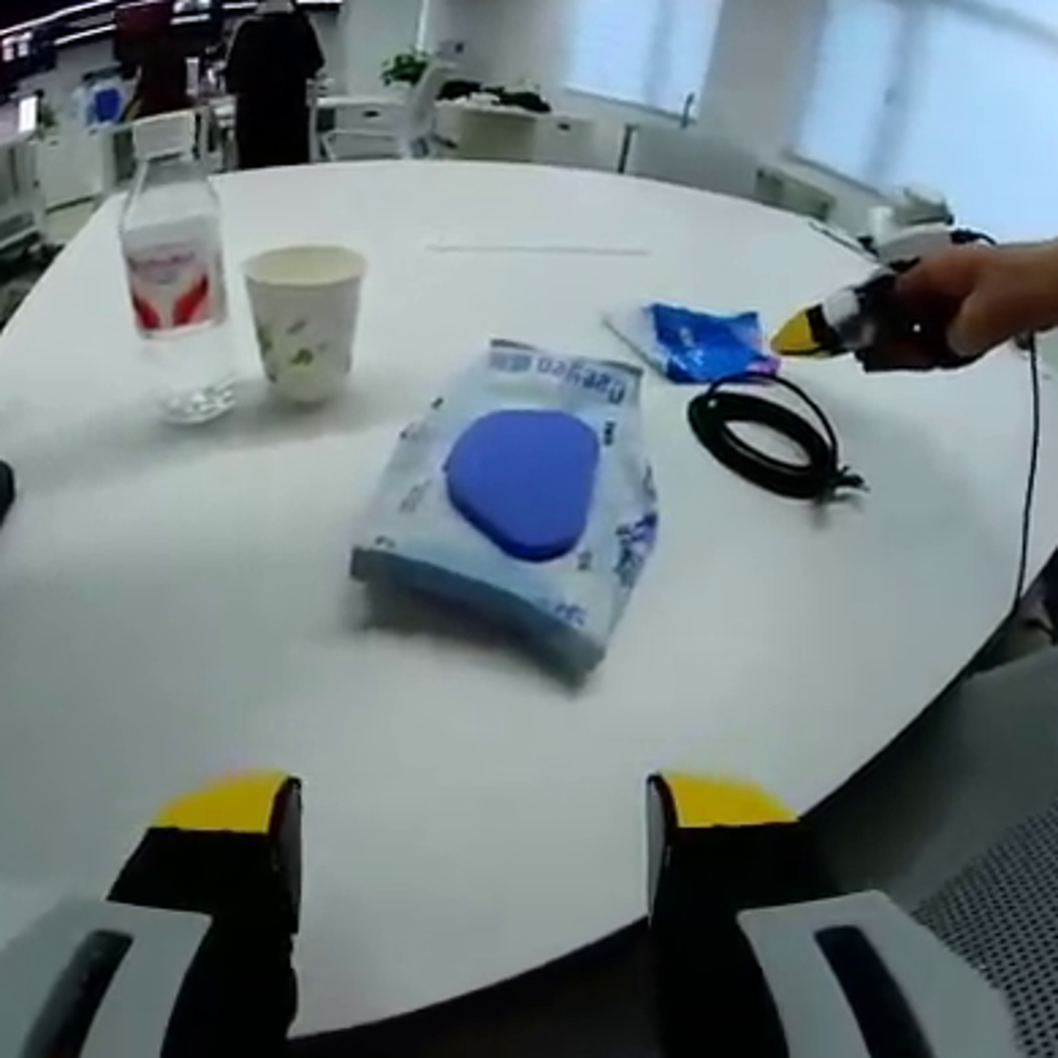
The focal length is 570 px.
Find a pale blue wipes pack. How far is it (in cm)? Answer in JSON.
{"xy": [503, 549], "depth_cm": 24.5}
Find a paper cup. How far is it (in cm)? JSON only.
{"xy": [305, 288], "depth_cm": 26.0}
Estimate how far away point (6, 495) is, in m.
0.232
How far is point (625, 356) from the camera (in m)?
0.408
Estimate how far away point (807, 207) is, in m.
2.032
